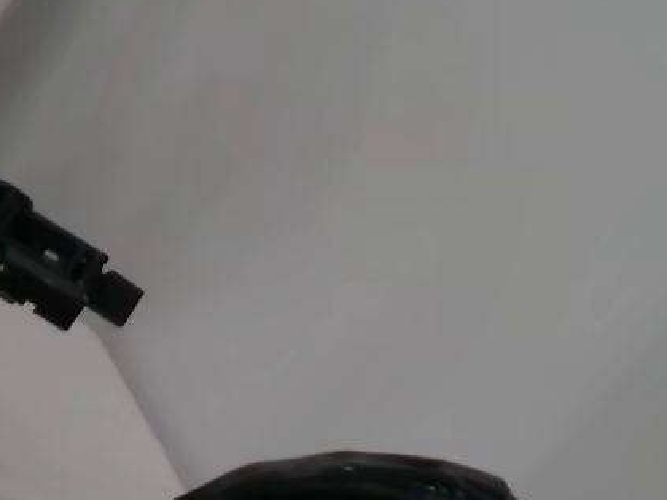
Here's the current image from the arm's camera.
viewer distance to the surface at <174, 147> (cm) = 66.7
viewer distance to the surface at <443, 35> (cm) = 54.4
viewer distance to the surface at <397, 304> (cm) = 51.1
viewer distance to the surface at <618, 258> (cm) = 43.8
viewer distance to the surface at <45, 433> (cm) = 52.7
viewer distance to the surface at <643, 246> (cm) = 43.2
